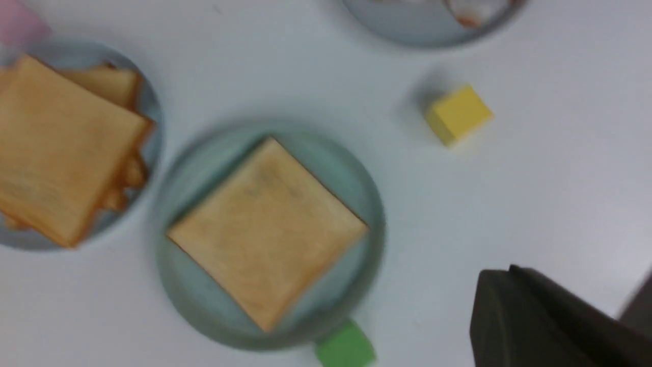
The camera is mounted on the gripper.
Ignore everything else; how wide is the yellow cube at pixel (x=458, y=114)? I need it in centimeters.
4.4 cm.
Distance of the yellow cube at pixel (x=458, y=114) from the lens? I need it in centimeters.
35.6 cm.
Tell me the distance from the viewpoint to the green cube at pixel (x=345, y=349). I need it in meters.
0.338 m.
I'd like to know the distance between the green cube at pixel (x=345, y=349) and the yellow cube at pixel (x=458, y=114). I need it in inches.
7.8 in.
